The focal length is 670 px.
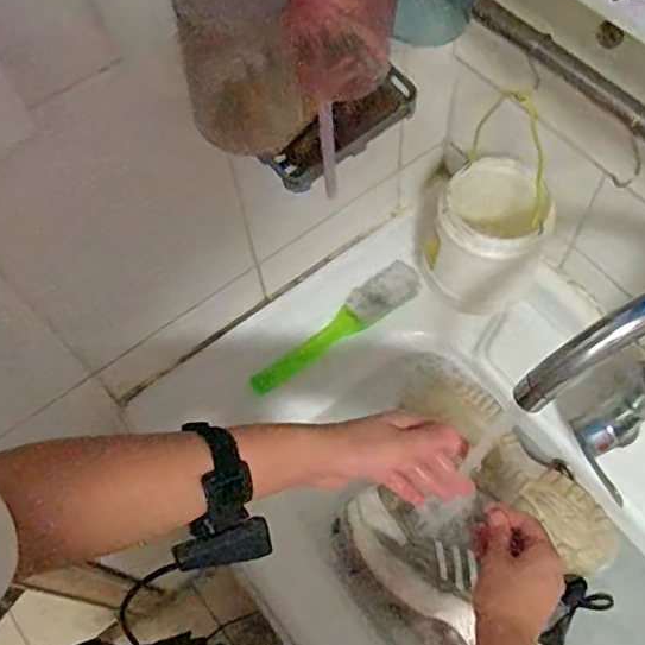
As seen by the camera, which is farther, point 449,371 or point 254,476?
point 449,371

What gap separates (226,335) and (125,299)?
0.149 m

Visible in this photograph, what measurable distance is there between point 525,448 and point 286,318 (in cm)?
30.9

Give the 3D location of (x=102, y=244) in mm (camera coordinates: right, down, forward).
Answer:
(-184, -66, 569)

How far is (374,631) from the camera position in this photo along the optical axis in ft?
2.297

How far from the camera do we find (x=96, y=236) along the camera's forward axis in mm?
561

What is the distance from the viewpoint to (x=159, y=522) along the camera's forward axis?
45.8 cm

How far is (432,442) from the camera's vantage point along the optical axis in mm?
537

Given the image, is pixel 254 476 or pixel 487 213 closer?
pixel 254 476

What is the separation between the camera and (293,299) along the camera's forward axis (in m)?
0.783

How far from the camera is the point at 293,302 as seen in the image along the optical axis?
2.569 ft

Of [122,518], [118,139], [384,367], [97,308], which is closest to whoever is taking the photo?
[122,518]

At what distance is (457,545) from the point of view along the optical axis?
2.179 feet

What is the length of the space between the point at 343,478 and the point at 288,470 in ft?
0.150

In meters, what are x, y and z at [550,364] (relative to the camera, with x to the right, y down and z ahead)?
(0.144, 0.026, 0.417)

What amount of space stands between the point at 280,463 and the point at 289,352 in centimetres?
29.0

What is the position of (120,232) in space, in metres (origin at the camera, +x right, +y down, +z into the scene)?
(-0.170, -0.076, 0.573)

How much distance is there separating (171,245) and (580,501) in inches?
19.85

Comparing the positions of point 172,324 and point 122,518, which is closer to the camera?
point 122,518

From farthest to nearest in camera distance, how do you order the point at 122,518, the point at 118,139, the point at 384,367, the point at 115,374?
1. the point at 384,367
2. the point at 115,374
3. the point at 118,139
4. the point at 122,518

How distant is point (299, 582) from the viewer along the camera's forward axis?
72.2 centimetres

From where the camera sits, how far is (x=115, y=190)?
53.3 cm

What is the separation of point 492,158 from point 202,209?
0.289 meters
